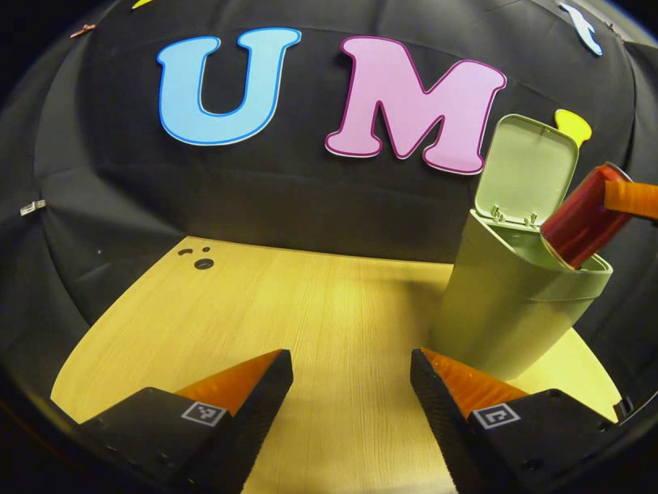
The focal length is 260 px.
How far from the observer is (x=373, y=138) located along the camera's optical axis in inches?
19.14

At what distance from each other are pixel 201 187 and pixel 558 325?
0.800 m

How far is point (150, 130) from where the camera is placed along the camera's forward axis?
46.5cm

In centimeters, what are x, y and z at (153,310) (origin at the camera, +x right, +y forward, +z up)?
(-38.0, 45.1, -15.5)

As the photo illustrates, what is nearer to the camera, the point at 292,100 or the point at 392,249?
the point at 292,100

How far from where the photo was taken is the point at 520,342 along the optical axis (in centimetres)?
26.8

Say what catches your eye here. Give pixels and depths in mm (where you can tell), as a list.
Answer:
- pop can (579, 216)
- pale green garbage bin (507, 305): 251 mm
- wooden desktop (318, 321): 496 mm

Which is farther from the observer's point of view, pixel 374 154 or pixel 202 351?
pixel 374 154

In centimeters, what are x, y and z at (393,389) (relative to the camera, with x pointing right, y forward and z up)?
(10.0, 35.4, -26.5)

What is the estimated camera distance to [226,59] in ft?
1.224

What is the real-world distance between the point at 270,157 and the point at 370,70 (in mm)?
299

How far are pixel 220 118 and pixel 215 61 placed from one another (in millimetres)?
156

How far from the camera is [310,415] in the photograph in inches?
11.92

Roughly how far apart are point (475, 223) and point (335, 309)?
1.111 feet

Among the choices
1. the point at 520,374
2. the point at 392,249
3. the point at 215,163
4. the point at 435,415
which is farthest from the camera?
the point at 392,249

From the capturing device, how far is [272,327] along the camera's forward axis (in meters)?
0.469

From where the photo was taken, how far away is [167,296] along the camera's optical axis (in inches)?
19.60

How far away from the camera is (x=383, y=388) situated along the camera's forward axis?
14.02 inches
